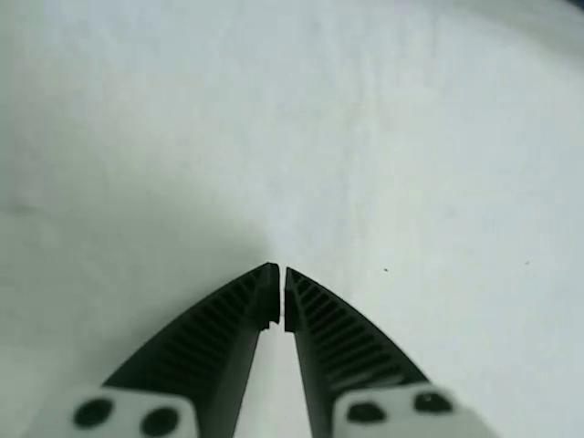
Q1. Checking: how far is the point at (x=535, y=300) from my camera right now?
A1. Maybe 15.3 cm.

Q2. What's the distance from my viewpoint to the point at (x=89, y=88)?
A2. Approximately 11.7 cm.

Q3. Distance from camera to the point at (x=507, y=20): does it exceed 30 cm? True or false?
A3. False

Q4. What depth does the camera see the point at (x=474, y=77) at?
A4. It's 14.2 cm away.

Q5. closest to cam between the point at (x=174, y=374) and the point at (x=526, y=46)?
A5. It's the point at (x=174, y=374).

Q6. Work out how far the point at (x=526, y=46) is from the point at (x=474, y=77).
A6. Straight line: 2.4 cm.

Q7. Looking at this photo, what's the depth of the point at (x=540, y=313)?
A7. Depth: 15.4 cm.

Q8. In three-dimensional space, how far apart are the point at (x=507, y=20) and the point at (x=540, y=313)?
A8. Somewhere around 10.6 cm.

